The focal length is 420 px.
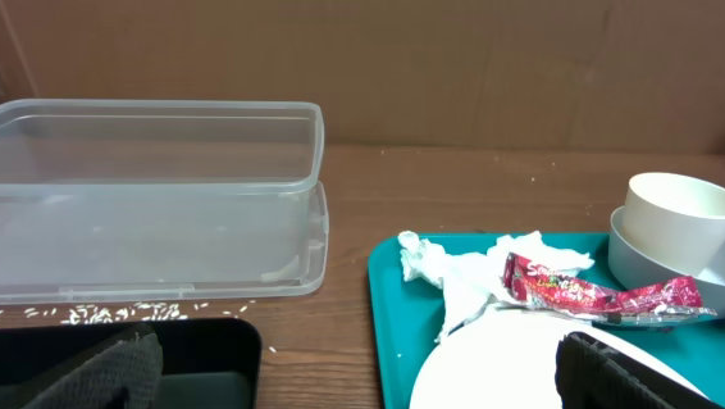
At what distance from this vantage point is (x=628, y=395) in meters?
0.072

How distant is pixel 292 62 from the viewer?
55.8cm

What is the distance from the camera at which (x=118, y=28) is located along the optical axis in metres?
0.553

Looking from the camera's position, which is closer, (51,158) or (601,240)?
(601,240)

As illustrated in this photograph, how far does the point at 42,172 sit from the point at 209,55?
0.246m

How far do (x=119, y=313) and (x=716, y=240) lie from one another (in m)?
0.454

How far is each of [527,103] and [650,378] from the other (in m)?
0.581

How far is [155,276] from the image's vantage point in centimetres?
33.2

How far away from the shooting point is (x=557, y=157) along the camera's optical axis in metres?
0.605

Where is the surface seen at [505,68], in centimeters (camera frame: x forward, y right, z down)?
(56.6, 19.5, -18.5)

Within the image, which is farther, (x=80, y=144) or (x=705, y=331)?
(x=80, y=144)

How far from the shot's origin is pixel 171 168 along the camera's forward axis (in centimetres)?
47.8

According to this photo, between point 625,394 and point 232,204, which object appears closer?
point 625,394

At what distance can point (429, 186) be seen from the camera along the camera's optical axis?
0.516 metres

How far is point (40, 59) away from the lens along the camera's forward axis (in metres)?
0.577

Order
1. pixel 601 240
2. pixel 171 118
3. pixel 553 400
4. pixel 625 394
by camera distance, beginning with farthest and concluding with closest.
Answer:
pixel 171 118, pixel 601 240, pixel 553 400, pixel 625 394

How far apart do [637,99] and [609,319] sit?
0.439 meters

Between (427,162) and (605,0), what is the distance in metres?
0.303

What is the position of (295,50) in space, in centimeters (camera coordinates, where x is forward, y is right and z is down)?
(55.0, -8.9, -20.4)

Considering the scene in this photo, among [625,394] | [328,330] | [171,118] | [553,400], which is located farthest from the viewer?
[171,118]

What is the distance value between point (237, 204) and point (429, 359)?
16.6 centimetres

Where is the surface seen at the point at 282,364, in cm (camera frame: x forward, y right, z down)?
(28.8, -5.5, 11.1)

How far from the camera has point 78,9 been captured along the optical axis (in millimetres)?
541
